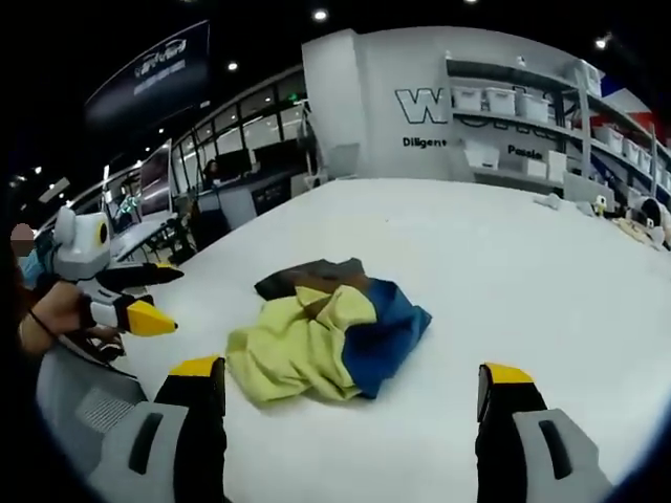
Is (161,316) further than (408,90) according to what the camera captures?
No

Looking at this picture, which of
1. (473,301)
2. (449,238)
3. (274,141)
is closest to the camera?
(473,301)

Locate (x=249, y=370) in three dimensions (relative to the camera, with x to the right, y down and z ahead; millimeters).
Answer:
(-93, 102, 177)

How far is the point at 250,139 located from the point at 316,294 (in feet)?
14.64

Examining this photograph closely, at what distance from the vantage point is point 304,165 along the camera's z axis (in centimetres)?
256.5

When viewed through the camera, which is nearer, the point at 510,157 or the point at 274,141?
the point at 510,157

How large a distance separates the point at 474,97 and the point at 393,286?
2.17m

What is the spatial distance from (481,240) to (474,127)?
2.39 meters

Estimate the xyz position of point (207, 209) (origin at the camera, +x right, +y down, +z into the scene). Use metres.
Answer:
(-1.749, -0.668, 2.308)

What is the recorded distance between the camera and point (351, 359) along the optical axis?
0.583ft

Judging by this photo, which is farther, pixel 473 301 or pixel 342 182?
pixel 342 182

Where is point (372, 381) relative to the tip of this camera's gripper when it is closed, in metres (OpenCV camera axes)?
(0.010, 0.045, 0.038)

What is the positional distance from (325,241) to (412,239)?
187 mm

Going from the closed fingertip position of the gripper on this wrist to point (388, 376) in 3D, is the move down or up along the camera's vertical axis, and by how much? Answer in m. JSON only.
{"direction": "down", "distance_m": 0.042}

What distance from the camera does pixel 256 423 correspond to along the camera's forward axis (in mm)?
157

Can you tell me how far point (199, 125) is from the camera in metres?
3.63

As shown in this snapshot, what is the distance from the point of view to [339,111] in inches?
83.97

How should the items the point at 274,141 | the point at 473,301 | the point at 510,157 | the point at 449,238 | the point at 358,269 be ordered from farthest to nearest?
the point at 274,141, the point at 510,157, the point at 449,238, the point at 358,269, the point at 473,301

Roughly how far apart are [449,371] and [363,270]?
0.19 metres

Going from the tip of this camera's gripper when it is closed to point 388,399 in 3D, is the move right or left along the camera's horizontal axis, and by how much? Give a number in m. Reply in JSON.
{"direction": "right", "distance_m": 0.027}

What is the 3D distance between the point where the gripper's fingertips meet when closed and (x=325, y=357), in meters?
0.08

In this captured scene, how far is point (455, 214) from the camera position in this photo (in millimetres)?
545

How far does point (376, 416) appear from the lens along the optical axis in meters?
0.16

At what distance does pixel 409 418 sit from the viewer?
0.15 metres

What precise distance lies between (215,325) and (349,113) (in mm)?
2575

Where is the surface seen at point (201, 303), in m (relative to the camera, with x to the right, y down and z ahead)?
(-0.265, 0.074, 0.336)

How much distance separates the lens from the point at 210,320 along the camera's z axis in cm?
29.5
